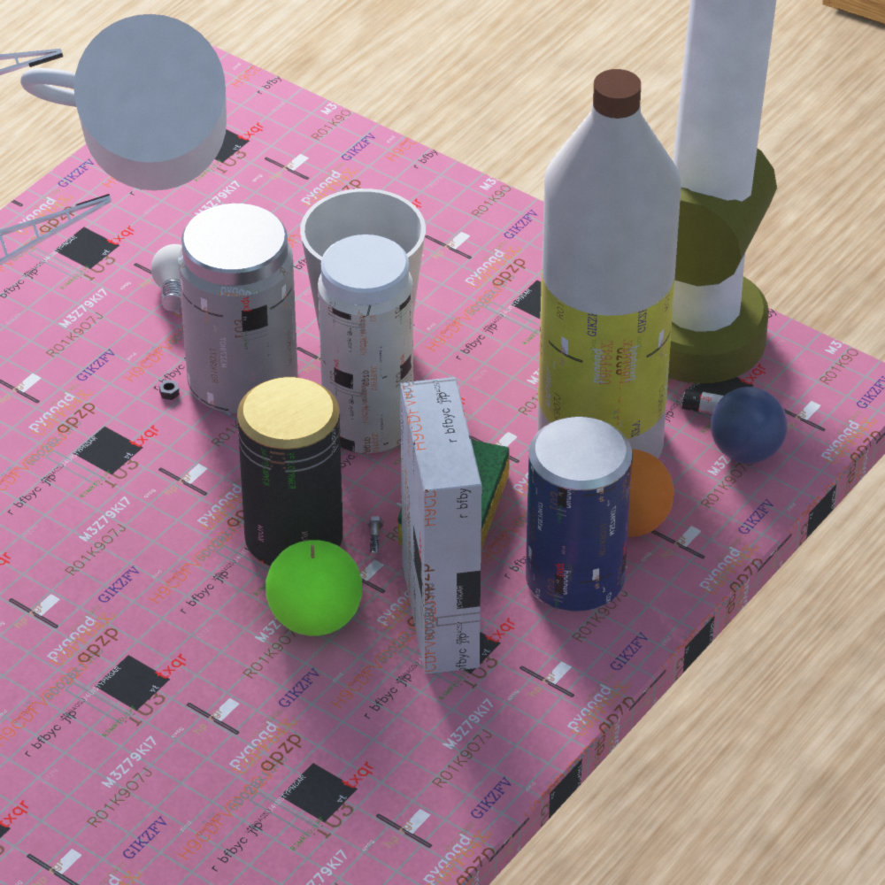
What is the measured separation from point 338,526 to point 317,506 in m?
0.040

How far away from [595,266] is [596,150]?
80 mm

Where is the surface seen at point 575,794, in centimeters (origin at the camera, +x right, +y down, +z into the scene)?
(12.8, 33.9, 310.3)

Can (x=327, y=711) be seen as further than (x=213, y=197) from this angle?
No

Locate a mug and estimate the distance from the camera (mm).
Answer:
(144, 100), 1933 mm

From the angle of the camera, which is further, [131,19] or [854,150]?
[854,150]

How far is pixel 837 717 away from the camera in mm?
3173

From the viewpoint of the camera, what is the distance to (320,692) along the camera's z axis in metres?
2.066

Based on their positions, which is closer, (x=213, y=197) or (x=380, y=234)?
(x=380, y=234)

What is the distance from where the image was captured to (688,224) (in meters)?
2.180

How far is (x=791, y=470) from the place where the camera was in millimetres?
2211

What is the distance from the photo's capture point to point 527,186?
147.89 inches

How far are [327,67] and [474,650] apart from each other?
76.71 inches

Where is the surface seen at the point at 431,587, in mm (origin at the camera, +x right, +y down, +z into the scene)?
(-7, 91, 2019)

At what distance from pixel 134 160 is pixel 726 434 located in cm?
48.5

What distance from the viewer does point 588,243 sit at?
6.738 ft

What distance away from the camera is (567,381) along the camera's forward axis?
2146 mm

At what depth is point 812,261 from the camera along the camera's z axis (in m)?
3.661

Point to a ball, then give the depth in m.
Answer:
[749, 425], 2.178 m
